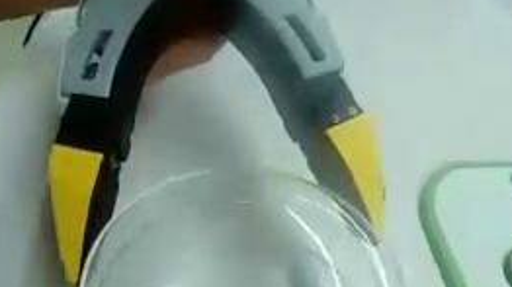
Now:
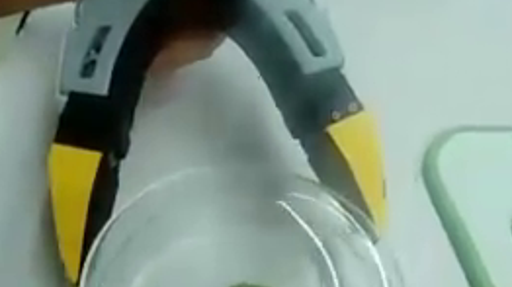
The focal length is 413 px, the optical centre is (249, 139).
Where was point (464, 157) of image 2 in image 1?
[459, 194]
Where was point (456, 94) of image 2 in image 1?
[454, 127]
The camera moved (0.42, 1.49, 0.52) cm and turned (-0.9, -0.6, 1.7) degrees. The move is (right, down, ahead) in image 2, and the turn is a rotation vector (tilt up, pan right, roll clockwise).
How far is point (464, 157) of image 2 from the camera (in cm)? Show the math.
In image 1: (459, 194)
Lens distortion: too large to triangulate
Depth ≈ 21.1 cm
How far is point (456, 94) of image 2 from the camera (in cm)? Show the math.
In image 1: (454, 127)
Lens distortion: too large to triangulate
Depth ≈ 27.2 cm
